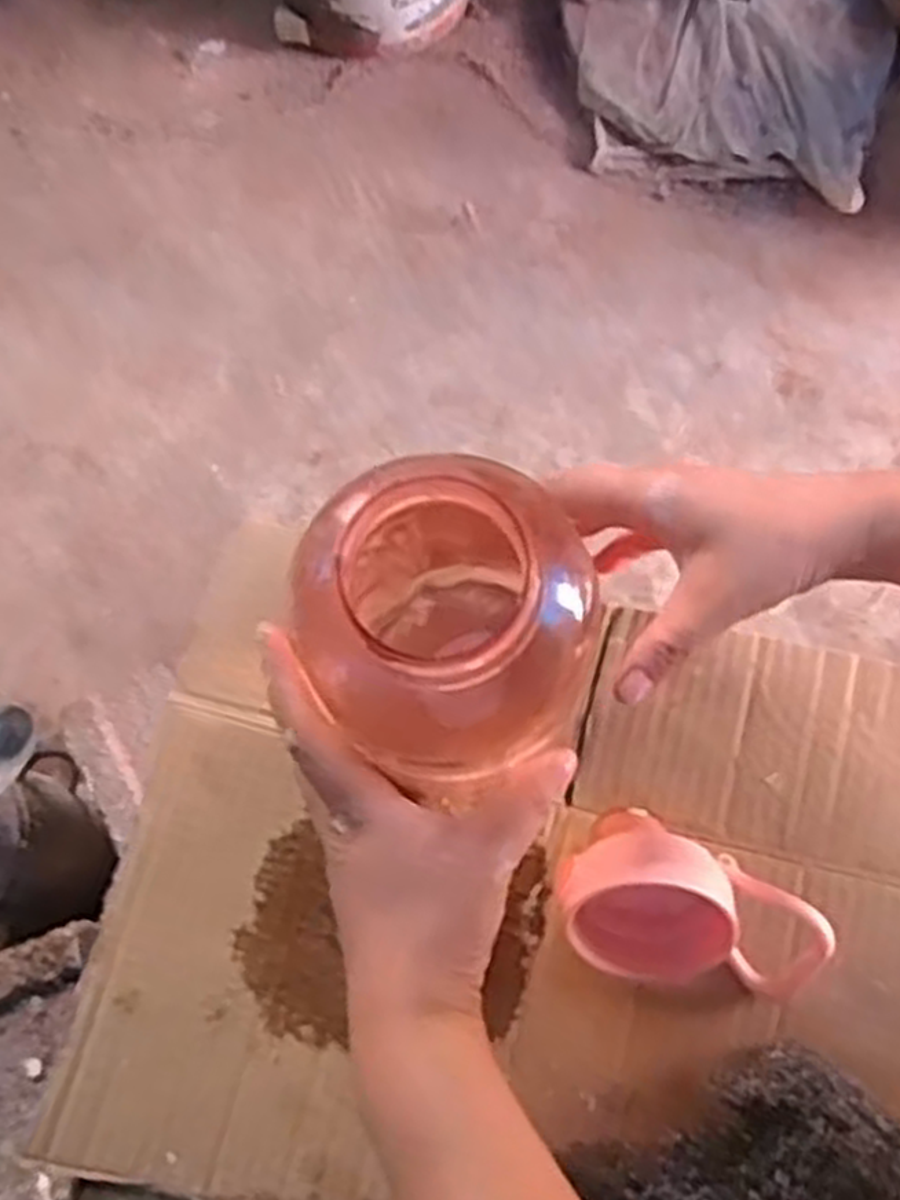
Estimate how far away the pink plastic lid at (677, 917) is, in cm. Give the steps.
Endpoints: (563, 862), (803, 987)
Physical size ≈ 11.1 cm
Size in pixels = √((803 − 563)² + (987 − 862)²) = 271 px
Focal length ≈ 1080 px
Depth = focal length × physical size / size in pixels = 1080 × 11.1 / 271 = 44.2 cm
